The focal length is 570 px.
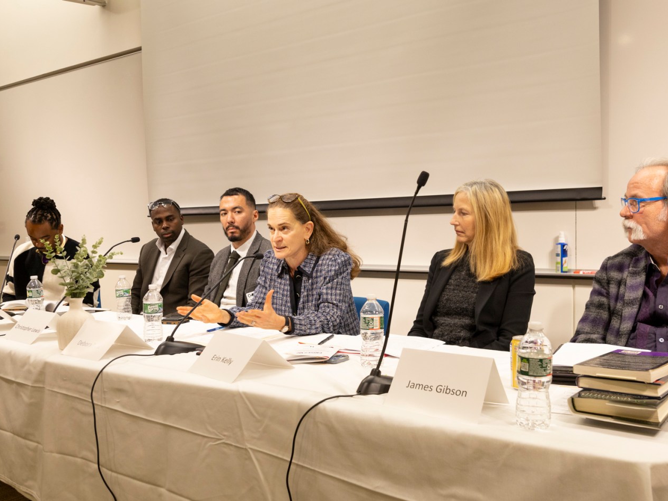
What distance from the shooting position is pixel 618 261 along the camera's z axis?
198 cm

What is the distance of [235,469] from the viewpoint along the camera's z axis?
4.38 feet

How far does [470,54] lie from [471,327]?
1609 millimetres

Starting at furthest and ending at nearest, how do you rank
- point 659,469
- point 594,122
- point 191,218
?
1. point 191,218
2. point 594,122
3. point 659,469

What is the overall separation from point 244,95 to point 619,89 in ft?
8.34

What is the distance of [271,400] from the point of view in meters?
1.28

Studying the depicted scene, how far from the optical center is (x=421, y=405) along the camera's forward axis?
1.10 metres

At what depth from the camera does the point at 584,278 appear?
2785 millimetres

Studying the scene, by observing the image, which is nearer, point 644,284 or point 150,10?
point 644,284

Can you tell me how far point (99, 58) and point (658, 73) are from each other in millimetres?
4563

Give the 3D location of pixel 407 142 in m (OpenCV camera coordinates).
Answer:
(0.44, -0.65, 3.40)

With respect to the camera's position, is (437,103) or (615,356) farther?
(437,103)

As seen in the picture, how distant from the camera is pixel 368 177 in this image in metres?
3.60

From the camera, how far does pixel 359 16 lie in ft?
11.7

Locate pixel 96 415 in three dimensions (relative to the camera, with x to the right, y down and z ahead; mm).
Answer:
(-668, 467, 1652)

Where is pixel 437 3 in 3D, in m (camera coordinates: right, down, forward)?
(0.59, -1.40, 3.22)

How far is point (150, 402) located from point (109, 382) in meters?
0.18

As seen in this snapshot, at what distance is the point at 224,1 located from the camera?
168 inches

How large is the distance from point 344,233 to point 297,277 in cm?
139

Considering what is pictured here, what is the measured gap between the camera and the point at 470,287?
2.40m

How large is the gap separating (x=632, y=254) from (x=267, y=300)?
1298 mm

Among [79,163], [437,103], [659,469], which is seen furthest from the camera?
[79,163]

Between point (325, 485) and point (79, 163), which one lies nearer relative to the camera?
point (325, 485)
